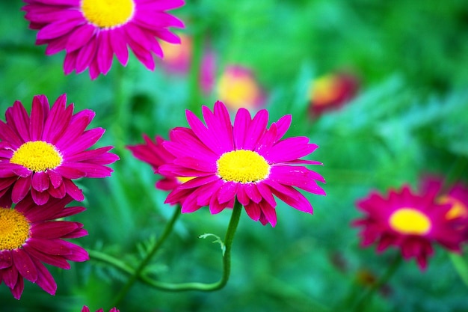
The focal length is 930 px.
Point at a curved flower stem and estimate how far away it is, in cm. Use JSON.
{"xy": [188, 284], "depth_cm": 39.4}
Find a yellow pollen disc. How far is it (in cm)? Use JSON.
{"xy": [242, 166], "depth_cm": 37.2}
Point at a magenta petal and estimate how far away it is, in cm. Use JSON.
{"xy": [54, 229], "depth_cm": 36.2}
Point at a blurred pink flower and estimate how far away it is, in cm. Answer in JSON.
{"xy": [407, 224], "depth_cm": 48.3}
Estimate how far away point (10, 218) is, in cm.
36.5
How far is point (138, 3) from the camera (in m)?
0.43
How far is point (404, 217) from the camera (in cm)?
49.0
